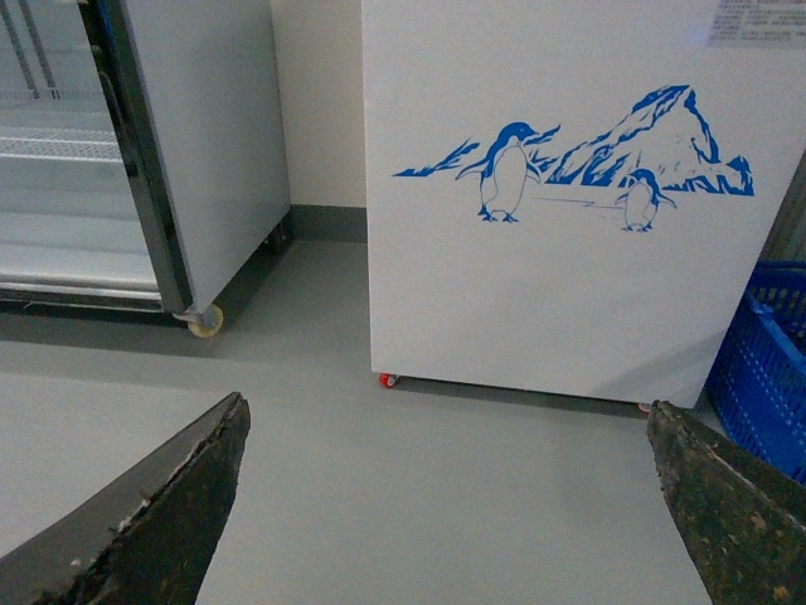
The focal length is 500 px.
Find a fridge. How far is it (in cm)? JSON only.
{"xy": [583, 163], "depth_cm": 60.0}
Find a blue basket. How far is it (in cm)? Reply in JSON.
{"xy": [757, 381], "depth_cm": 68.7}
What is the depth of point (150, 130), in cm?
72.0
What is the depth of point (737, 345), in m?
0.740
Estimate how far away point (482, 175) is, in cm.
63.1
